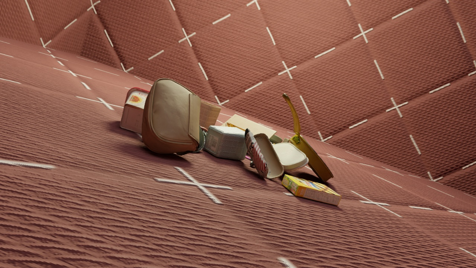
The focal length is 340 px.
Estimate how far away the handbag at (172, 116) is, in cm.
87.9
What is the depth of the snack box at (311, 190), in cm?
92.5
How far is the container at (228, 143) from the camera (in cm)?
104.5
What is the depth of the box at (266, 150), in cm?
97.9
